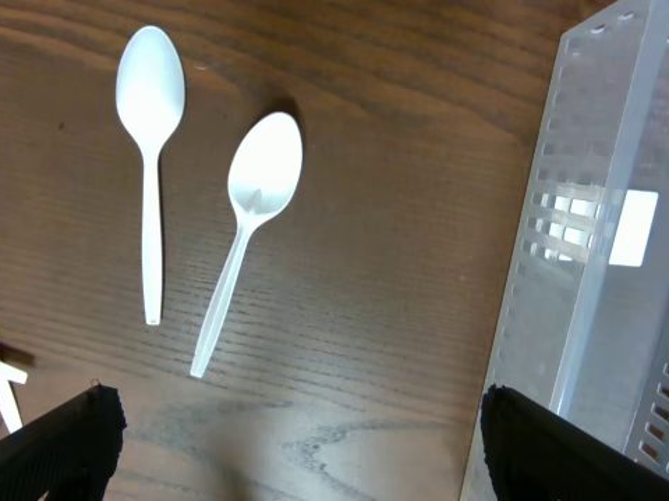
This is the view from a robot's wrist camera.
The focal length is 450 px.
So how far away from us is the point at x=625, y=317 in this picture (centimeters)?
~29.7 centimetres
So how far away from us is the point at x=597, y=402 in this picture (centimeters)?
~30.8 centimetres
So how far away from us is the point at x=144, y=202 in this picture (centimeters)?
~25.3 centimetres
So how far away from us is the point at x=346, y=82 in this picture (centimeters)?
~25.3 centimetres
